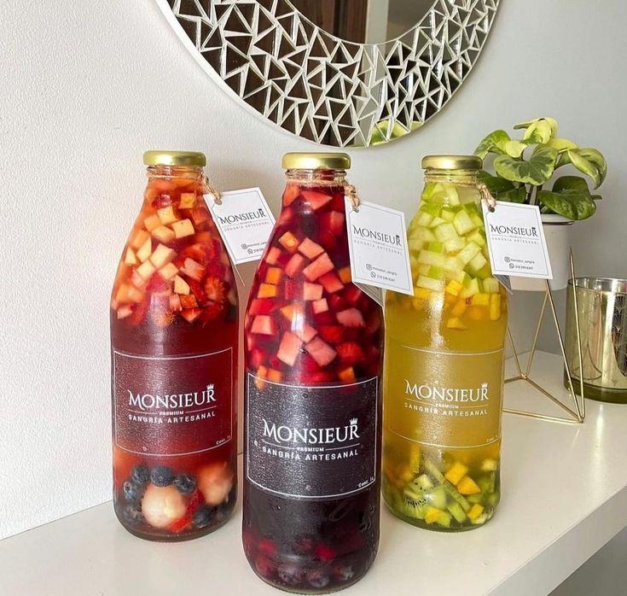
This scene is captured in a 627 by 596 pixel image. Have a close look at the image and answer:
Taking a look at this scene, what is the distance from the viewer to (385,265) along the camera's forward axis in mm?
569

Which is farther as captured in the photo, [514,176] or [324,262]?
[514,176]

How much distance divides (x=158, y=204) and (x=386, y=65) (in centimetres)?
43

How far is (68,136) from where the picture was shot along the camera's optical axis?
0.62 meters

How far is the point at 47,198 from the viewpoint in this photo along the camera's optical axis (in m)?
0.61

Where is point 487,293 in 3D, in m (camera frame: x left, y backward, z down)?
(-0.17, -0.65, 0.00)

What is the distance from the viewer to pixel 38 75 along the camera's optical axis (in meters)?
0.59

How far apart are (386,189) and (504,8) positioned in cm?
42

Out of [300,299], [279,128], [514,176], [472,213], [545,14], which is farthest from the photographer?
[545,14]

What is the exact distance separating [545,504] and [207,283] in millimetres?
451

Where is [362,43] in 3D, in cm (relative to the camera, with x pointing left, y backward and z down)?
(-6, -85, -33)

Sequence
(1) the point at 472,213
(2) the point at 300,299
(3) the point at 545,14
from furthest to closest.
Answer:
(3) the point at 545,14, (1) the point at 472,213, (2) the point at 300,299

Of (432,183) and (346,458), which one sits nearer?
(346,458)

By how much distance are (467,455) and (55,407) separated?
42 cm

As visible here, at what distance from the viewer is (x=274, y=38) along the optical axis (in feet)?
2.48

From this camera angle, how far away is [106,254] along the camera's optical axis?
26.2 inches

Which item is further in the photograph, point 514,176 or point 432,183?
point 514,176

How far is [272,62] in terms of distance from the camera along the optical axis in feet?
2.49

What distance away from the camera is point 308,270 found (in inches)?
21.7

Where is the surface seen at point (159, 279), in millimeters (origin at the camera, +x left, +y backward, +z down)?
(141, -599, -17)

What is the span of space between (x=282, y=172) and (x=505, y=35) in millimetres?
546

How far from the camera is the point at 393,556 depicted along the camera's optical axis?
24.5 inches

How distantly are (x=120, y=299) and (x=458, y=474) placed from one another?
0.38 m
